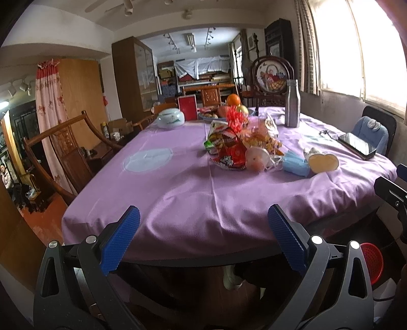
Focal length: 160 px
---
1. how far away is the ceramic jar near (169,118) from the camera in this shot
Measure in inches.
27.6 inches.
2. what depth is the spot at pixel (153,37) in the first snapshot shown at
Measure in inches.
100.1 inches.
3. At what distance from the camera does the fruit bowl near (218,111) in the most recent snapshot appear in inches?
30.5 inches.
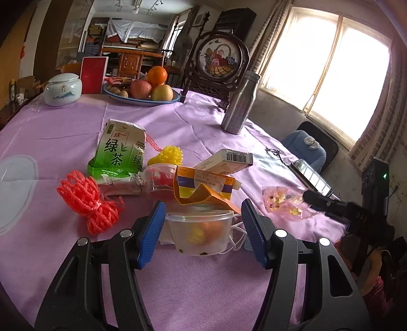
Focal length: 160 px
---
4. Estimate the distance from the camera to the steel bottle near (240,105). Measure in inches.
17.9 inches.
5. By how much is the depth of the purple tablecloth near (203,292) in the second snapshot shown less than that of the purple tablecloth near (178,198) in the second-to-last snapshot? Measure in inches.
5.8 inches.
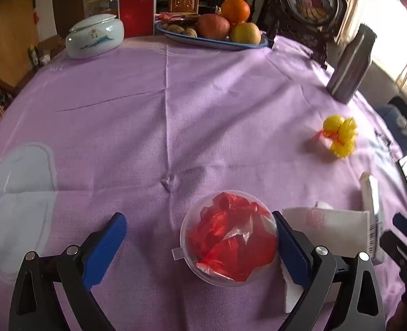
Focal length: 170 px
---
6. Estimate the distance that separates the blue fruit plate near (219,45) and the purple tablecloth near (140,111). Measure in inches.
10.0 inches.
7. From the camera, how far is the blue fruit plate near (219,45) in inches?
11.9 inches.
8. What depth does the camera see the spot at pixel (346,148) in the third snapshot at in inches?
6.3 inches.
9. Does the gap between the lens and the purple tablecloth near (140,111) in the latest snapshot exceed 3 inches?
Yes.
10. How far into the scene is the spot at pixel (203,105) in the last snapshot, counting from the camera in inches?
7.4 inches.
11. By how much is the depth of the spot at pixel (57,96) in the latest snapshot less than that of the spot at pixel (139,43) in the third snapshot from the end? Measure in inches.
73.0 inches.
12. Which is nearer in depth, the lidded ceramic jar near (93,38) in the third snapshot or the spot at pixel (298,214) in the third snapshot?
The spot at pixel (298,214) in the third snapshot.
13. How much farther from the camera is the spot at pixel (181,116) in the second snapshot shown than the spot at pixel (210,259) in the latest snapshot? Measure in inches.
15.2 inches.
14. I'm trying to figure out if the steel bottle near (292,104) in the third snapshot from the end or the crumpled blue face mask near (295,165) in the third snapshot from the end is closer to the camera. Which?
The crumpled blue face mask.
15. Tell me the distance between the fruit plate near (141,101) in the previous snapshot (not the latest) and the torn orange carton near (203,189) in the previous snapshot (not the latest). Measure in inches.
15.9 inches.
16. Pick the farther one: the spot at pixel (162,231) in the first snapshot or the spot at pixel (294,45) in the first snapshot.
The spot at pixel (294,45) in the first snapshot.
